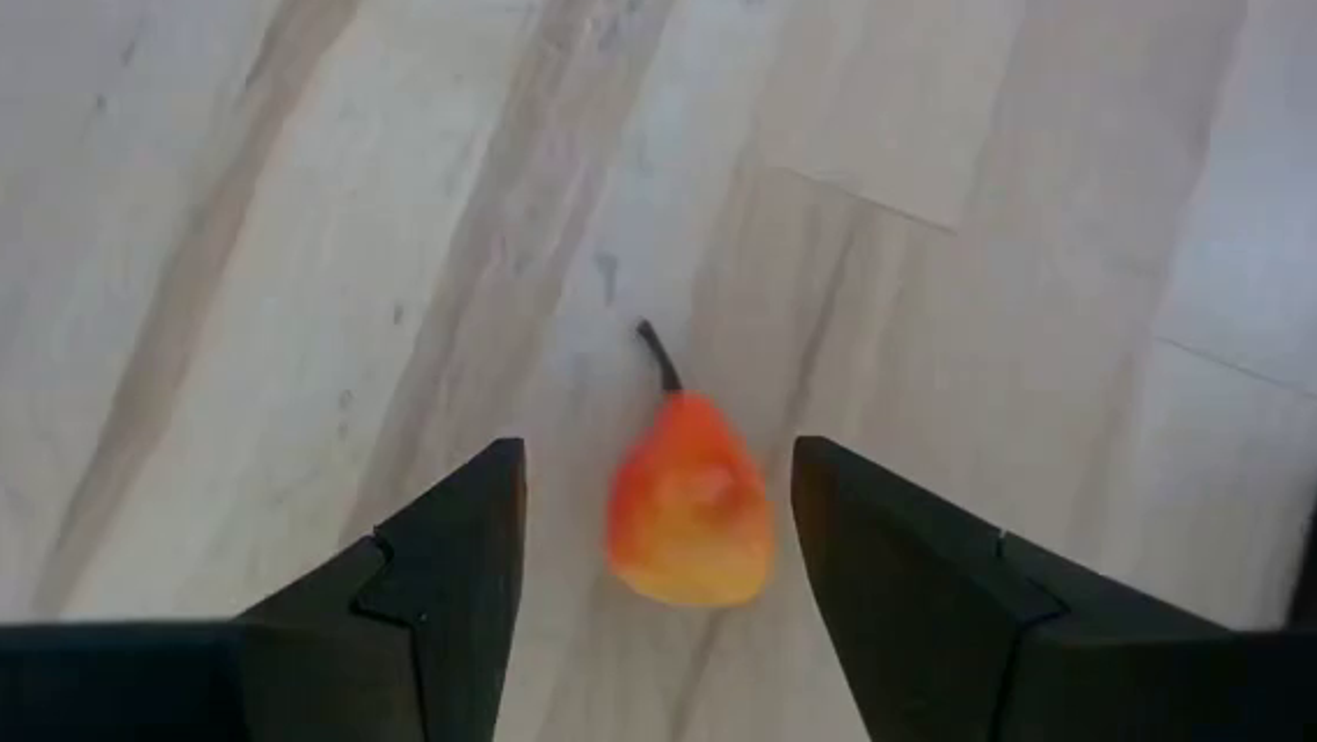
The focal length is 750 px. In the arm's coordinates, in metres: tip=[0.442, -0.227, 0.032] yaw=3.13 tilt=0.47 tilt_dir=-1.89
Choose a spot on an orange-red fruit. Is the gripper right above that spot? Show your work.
Orange-red fruit: pixel (689, 508)
Where the gripper would land: (632, 456)
Error right in the picture: about 0.007 m
Error up in the picture: about -0.008 m
Picture right, in the arm's axes = (cos(yaw), sin(yaw)) = (cos(3.13), sin(3.13)) = (-1.000, 0.012)
Picture up, in the arm's axes = (-sin(yaw), cos(yaw)) = (-0.012, -1.000)
Move = error right * picture right + error up * picture up = 0.007 * (-1.000, 0.012) + (-0.008) * (-0.012, -1.000) = (-0.007, 0.008) m
New position = tip + move = (0.442, -0.227) + (-0.007, 0.008) = (0.435, -0.219) m
Distance to move = sqrt((-0.007)^2 + 0.008^2) = 0.011 m
Lined up (within 0.02 m)? 0.011 < 0.02, so yes
